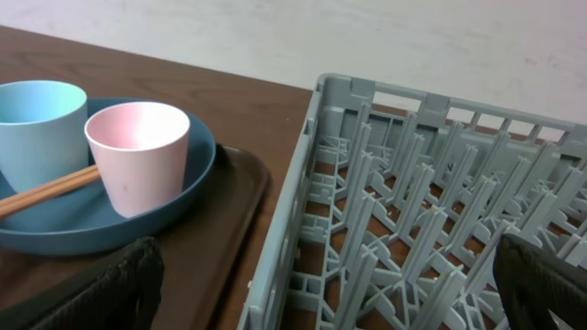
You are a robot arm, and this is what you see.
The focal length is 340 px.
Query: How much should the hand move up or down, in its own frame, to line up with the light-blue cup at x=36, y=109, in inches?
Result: 1.1 in down
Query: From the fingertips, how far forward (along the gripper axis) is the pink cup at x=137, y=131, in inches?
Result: about 8.1 in
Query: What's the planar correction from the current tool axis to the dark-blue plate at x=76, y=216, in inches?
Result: 8.1 in left / 4.2 in down
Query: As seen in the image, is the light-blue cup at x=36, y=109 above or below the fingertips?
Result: above
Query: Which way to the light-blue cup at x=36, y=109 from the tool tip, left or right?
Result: left
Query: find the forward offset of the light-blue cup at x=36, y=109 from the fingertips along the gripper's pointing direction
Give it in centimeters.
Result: about 20.6 cm
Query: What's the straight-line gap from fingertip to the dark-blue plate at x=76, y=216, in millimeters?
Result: about 280 mm
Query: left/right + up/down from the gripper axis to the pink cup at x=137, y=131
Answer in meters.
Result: 0.164 m left / 0.047 m down
